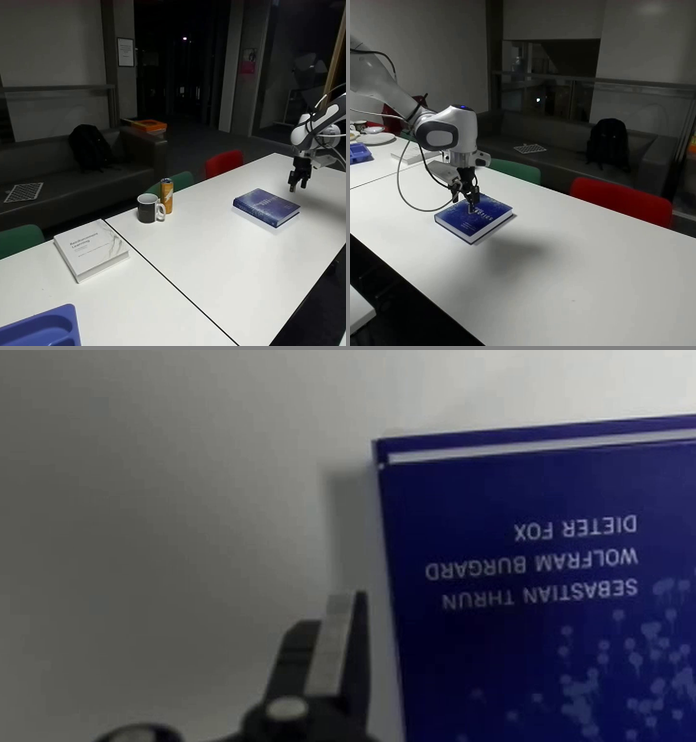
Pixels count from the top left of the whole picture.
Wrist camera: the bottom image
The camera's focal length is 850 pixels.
Prompt: Determine whether the spot at pixel (48, 489) is positioned at a distance of less than 100 millimetres from the camera.
Response: Nope.

Prompt: Tell me the distance from the viewpoint to the spot at pixel (558, 537). Measure in millimeters.
Response: 241 millimetres.

Prompt: how far is the spot at pixel (642, 504) from the spot at pixel (558, 537) in real life
Measure in millimeters.
Response: 26 millimetres.

